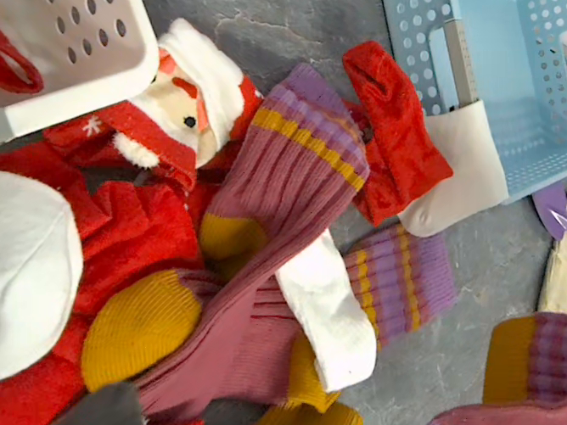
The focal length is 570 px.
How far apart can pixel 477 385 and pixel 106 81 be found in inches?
16.79

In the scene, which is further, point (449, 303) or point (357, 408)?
point (449, 303)

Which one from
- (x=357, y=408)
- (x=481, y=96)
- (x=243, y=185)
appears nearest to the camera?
(x=243, y=185)

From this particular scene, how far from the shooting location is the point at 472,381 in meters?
0.529

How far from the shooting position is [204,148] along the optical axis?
337 millimetres

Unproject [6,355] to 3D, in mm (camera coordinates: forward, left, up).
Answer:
(270, 105, -48)

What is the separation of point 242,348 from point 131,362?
9.1 centimetres

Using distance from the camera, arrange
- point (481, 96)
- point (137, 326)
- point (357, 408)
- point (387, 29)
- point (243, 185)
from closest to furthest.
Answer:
point (137, 326)
point (243, 185)
point (357, 408)
point (387, 29)
point (481, 96)

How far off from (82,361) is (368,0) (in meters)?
0.333

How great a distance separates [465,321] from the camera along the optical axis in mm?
529

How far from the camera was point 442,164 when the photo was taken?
0.422 meters

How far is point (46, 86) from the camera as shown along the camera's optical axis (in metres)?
0.315

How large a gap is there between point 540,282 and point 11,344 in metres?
0.531

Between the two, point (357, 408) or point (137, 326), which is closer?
point (137, 326)

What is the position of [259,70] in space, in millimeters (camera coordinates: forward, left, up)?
(399, 15, 93)

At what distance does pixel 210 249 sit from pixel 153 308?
57 mm

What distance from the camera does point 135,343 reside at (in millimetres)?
291

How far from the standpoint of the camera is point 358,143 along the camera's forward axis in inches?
14.19

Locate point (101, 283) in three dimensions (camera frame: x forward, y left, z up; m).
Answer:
(0.296, 0.079, -0.027)

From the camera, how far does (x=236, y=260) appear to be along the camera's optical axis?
13.99 inches

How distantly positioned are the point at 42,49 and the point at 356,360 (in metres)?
0.244

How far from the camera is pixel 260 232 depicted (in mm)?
345

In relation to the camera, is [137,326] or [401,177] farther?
[401,177]
